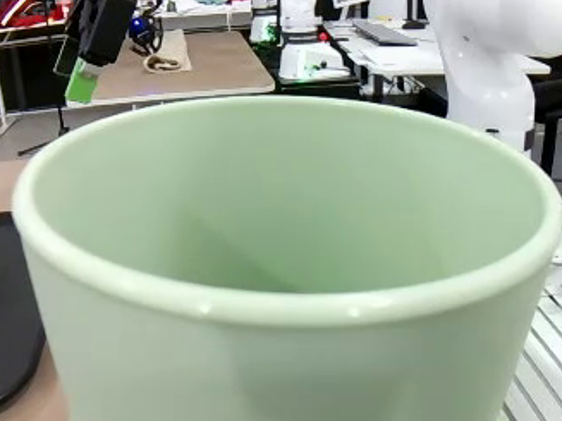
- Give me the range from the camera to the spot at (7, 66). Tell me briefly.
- The spot at (7, 66) sits 4412mm from the camera.
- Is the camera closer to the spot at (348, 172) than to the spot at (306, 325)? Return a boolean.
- False
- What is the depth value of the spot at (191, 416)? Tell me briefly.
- The spot at (191, 416) appears at a camera distance of 70mm.
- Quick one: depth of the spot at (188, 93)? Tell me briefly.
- From the lens, the spot at (188, 93) is about 1663mm away.
